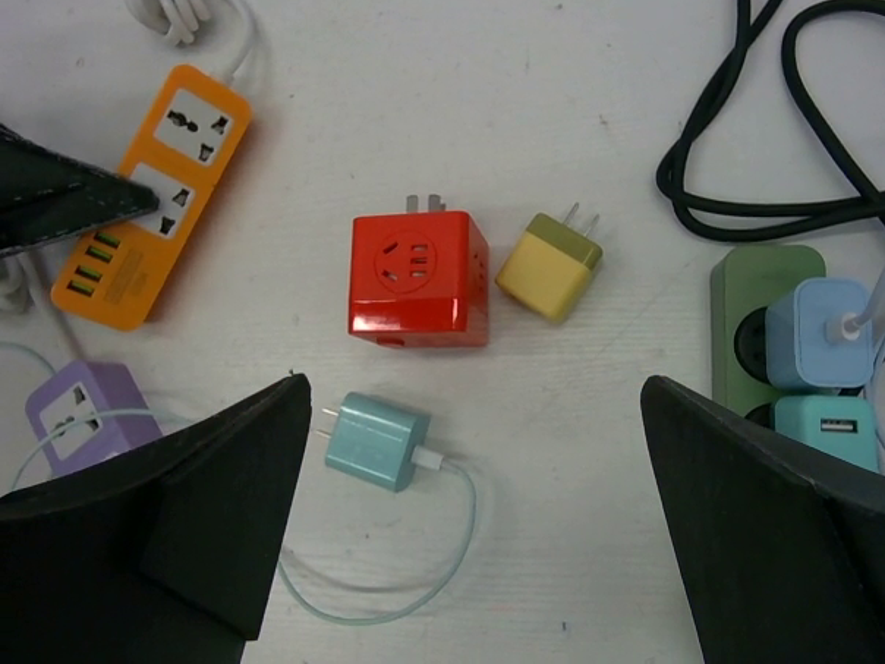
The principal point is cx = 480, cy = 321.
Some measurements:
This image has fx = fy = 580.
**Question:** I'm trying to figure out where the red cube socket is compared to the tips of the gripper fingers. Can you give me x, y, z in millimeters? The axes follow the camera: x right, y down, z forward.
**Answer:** (-28, -34, 121)

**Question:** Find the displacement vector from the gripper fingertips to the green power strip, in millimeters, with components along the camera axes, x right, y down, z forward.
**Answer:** (130, -39, 121)

